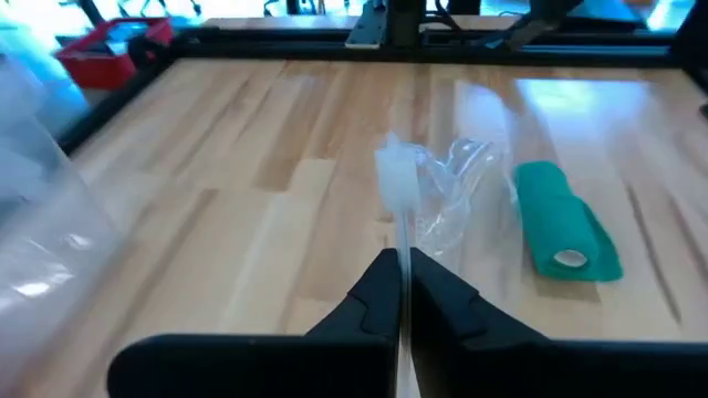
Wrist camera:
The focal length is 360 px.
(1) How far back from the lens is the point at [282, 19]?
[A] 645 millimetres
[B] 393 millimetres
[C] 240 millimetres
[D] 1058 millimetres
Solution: A
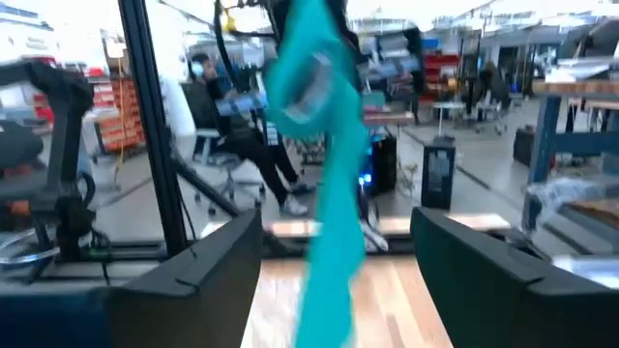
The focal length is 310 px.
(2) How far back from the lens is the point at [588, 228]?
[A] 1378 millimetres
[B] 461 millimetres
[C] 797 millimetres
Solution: A
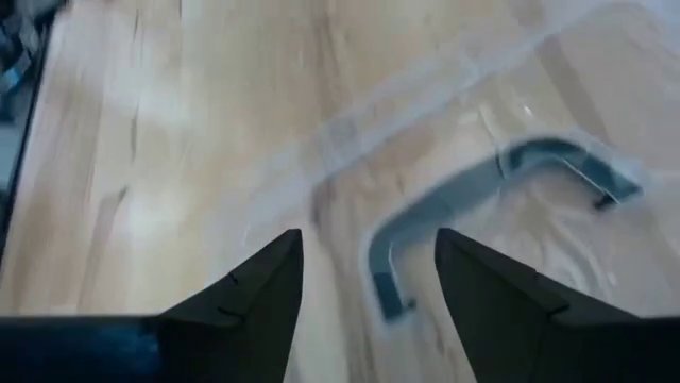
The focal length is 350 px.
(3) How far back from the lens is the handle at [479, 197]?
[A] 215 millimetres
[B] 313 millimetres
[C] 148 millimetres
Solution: C
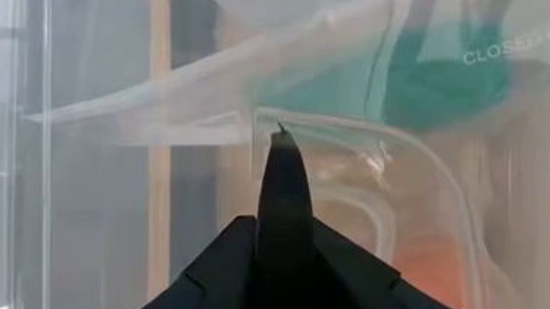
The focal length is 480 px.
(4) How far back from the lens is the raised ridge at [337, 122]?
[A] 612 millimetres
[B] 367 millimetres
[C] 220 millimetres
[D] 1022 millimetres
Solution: C
